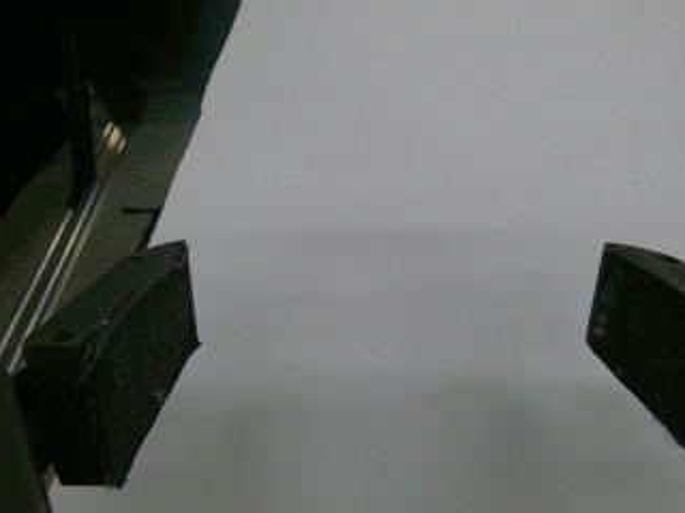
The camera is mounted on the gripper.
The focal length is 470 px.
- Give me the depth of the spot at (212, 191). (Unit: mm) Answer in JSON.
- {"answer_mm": 211}
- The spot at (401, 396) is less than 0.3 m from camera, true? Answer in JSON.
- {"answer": true}
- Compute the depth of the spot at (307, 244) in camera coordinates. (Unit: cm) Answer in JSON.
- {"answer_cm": 18.4}
